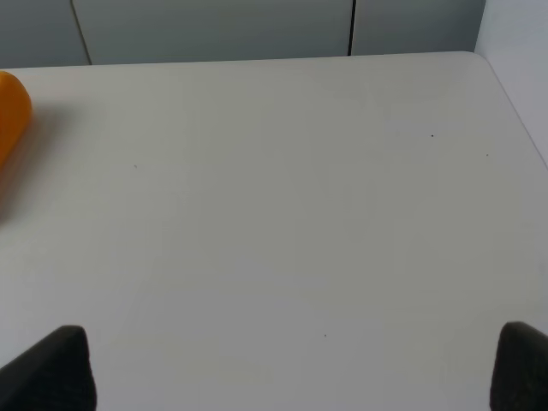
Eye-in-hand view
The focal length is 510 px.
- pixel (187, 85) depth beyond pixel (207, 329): 21.9 centimeters.
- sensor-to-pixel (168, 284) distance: 39.4 centimeters.
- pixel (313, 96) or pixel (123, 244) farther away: Pixel (313, 96).
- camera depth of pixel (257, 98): 56.4 centimeters.
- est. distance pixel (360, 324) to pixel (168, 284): 14.6 centimeters.
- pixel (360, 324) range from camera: 36.5 centimeters.
